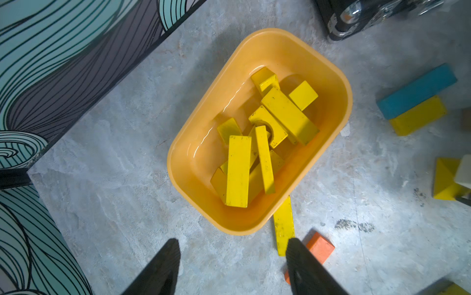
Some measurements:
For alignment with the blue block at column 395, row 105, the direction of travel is right.
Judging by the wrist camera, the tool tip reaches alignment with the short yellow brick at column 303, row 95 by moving up.
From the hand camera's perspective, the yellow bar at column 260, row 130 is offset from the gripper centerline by 0.5cm up.
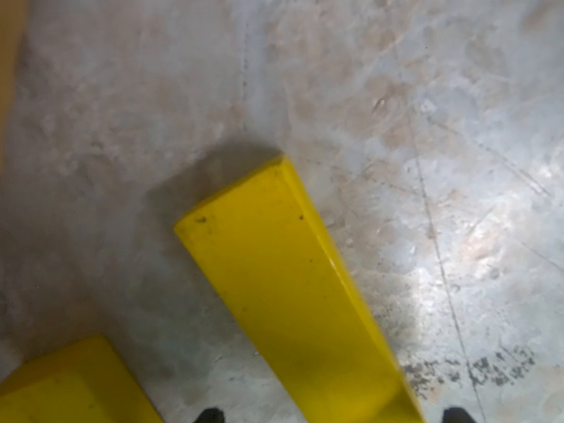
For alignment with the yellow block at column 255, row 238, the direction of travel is left.
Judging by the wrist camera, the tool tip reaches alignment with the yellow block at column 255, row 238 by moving up.
